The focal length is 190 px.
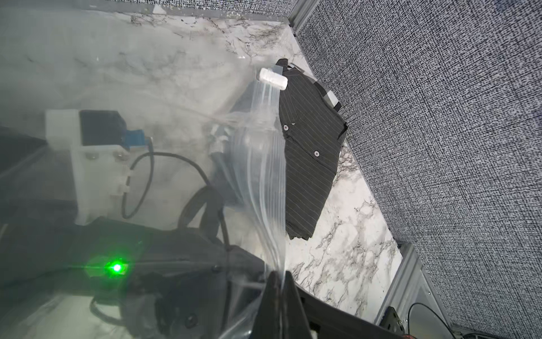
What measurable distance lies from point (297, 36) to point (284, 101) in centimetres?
33.0

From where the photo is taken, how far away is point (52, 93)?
0.733 ft

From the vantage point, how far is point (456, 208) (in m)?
0.463

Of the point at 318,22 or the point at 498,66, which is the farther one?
the point at 318,22

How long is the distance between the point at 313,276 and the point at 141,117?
15.00 inches

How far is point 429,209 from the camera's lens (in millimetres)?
508

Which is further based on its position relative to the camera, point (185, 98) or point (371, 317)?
point (371, 317)

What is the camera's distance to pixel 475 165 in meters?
0.407

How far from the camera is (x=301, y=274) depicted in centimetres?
35.0

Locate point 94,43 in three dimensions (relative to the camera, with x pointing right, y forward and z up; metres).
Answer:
(-0.248, 0.256, 0.164)

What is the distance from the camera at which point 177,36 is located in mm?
327

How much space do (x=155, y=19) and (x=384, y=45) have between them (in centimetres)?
46.8

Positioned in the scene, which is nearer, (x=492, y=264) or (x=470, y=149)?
(x=470, y=149)

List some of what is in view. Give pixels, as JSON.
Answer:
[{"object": "white slider", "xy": [272, 79]}]

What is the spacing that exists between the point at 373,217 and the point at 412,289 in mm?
224

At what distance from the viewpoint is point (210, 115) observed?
0.328 meters

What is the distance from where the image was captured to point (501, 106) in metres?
0.350

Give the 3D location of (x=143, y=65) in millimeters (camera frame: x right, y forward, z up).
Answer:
(-201, 285, 152)
